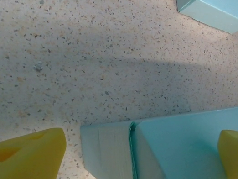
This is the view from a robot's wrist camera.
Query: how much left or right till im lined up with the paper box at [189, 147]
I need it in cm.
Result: Right by 2.5cm.
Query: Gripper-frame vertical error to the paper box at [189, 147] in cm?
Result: Down by 0.2cm.
